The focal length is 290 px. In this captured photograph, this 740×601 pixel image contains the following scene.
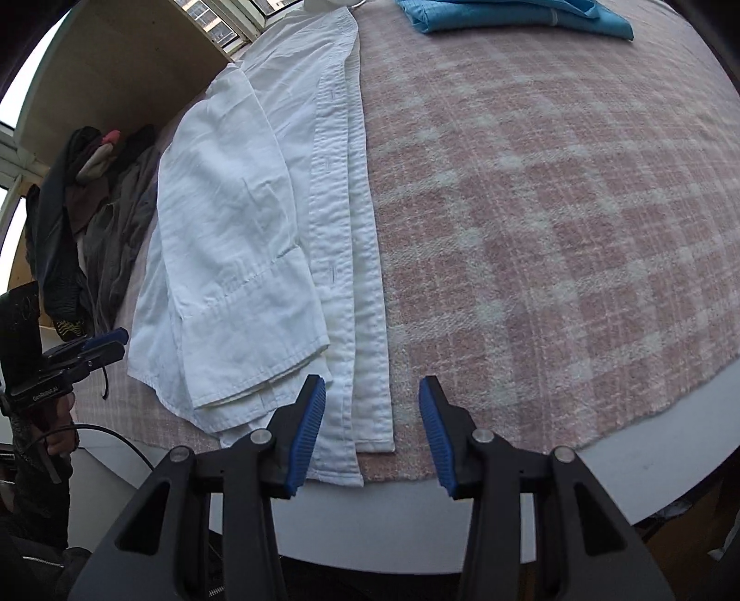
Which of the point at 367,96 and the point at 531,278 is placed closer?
the point at 531,278

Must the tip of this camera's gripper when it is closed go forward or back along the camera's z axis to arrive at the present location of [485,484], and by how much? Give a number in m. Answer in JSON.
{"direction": "back", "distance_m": 0.072}

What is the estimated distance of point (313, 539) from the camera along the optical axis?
0.146 meters

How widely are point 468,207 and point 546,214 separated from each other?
49 millimetres

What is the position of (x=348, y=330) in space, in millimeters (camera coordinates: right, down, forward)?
(-11, 10, 150)

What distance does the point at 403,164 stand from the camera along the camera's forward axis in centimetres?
17.5

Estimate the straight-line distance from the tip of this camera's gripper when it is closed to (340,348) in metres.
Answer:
0.030

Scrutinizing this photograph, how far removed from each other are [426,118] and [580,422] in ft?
0.744

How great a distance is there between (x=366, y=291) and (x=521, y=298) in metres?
0.086

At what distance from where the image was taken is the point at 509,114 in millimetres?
156

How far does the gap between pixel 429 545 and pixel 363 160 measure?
25.5 centimetres

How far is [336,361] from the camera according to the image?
0.147 meters

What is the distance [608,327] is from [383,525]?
6.75 inches

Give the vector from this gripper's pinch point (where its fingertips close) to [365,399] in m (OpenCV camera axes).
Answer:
(-0.003, 0.010, 0.017)

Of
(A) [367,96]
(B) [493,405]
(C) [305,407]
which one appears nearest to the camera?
(C) [305,407]

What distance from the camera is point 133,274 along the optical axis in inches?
11.10

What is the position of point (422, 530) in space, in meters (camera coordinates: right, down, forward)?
(0.030, 0.127, 0.127)

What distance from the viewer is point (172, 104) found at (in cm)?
35.4

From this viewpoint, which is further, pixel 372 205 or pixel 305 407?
pixel 372 205

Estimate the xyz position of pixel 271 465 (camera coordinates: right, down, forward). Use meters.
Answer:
(-0.027, 0.042, 0.066)

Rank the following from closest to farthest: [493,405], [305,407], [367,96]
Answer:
[305,407] < [493,405] < [367,96]

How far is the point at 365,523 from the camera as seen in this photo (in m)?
0.139

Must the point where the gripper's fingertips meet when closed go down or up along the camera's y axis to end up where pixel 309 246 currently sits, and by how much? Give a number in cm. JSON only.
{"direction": "up", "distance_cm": 7.6}

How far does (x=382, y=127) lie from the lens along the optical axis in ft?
0.620

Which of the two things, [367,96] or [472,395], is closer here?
[472,395]

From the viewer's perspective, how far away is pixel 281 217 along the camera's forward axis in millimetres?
176
